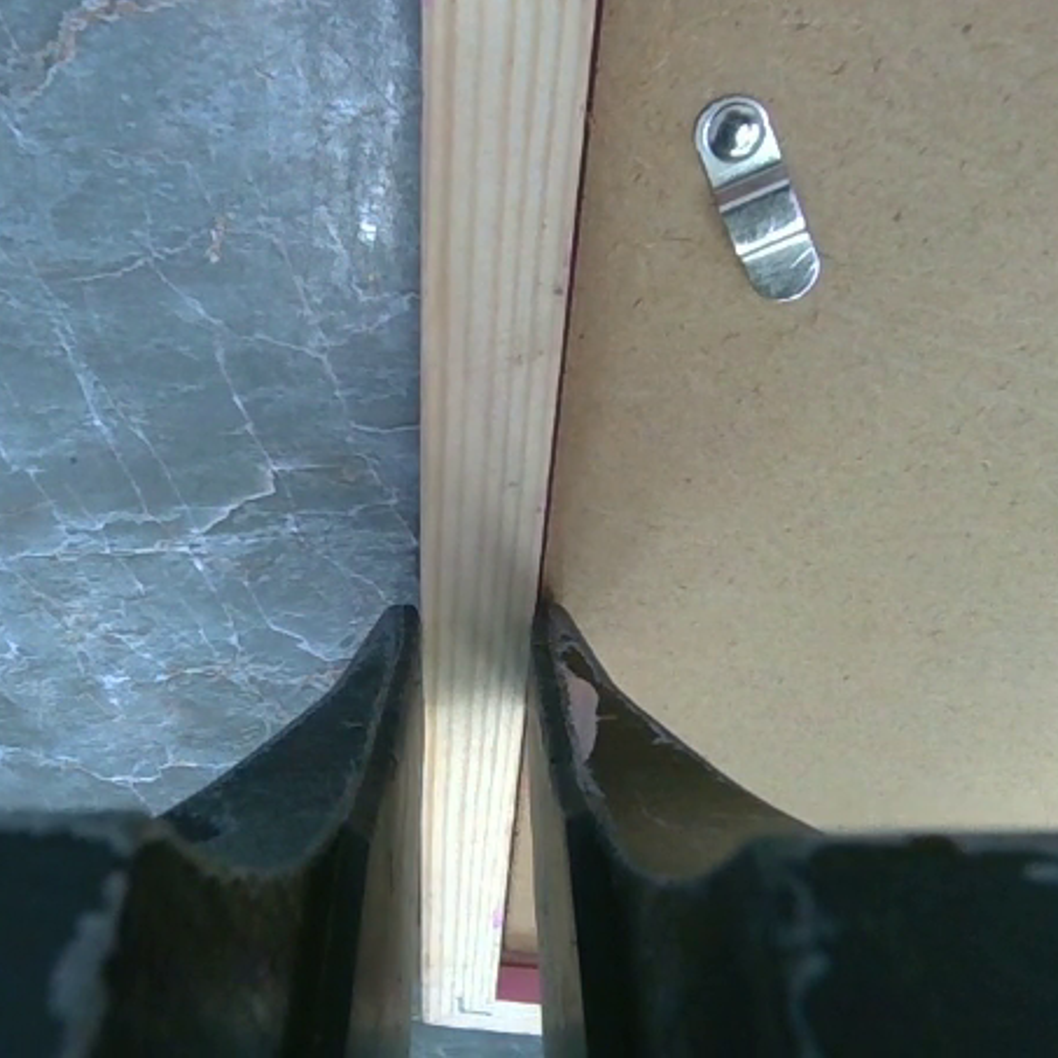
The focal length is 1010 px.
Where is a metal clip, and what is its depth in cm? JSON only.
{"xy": [760, 204], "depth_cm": 11.8}
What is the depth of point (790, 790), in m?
0.187
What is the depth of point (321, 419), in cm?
14.2
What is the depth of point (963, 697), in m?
0.168
